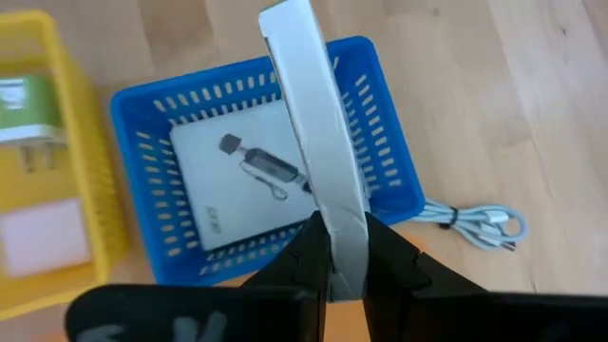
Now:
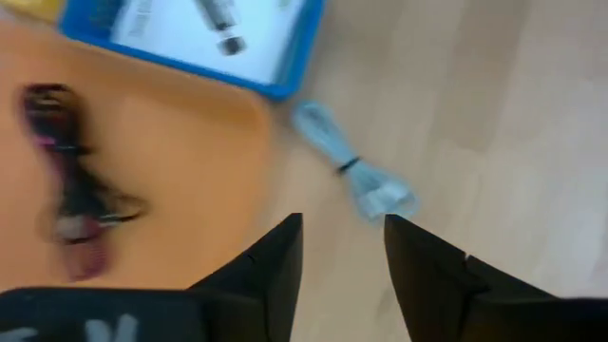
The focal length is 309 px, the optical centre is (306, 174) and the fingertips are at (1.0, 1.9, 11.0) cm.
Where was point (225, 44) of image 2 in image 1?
[305, 189]
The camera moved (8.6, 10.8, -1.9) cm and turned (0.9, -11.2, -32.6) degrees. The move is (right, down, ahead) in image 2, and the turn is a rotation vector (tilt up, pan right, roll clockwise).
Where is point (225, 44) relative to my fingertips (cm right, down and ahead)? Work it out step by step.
Match in image 1: (305, 189)
Lens distortion: small
Corrected for the turn = (305, 189) rotated by (-0.9, 11.2, 32.6) degrees = (353, 208)
Disparity in y = 208 - 44 = 164 px
Pixels from centre = 208 - 174 = 34 px
Depth = (focal length · move down - pixels from centre · move ahead) / disparity = (309 · 10.8 - 34 · (-1.9)) / 164 = (3337.2 - (-64.6)) / 164 = 3401.8 / 164 = 20.7 cm
Right of the camera = (x - centre x) · depth / focal length = (225 - 306) · 20.7 / 309 = -5.4 cm
Down from the camera = (y - centre y) · depth / focal length = (44 - 174) · 20.7 / 309 = -8.7 cm
Offset = (right, down, depth) - fingertips = (-5.4, -8.7, 20.7) - (1.0, 1.9, 11.0) = (-6.4, -10.6, 9.7) cm
Between the fingers? no
